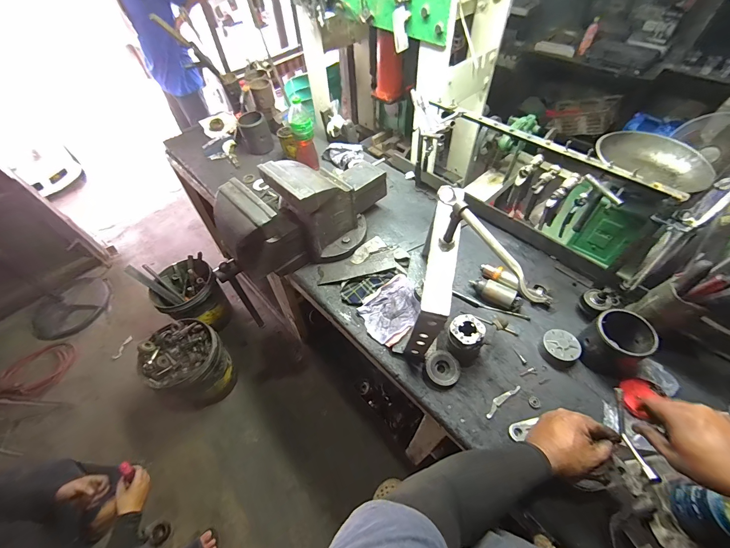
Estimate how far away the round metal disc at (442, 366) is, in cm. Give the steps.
Edges: (442, 349), (442, 388)
Physical span: about 9.0 cm
Span in the image = 388 - 349 = 39 px
Focal length: about 310 px
Depth = focal length * physical span / span in the image = 310 * 9.0 / 39 = 71.5 cm
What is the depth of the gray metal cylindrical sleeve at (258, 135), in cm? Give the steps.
Edges: (248, 111), (262, 155)
Physical span: about 18.9 cm
Span in the image = sqrt((262 - 248)^2 + (155 - 111)^2) = 46 px
Depth = focal length * physical span / span in the image = 310 * 18.9 / 46 = 127.4 cm
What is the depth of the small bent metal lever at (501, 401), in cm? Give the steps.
Edges: (486, 418), (519, 385)
Physical span: about 10.4 cm
Span in the image = sqrt((519 - 486)^2 + (418 - 385)^2) = 47 px
Depth = focal length * physical span / span in the image = 310 * 10.4 / 47 = 68.6 cm
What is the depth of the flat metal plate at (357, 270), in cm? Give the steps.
Edges: (318, 282), (397, 263)
Physical span: about 24.0 cm
Span in the image = sqrt((397 - 318)^2 + (282 - 263)^2) = 81 px
Depth = focal length * physical span / span in the image = 310 * 24.0 / 81 = 91.9 cm
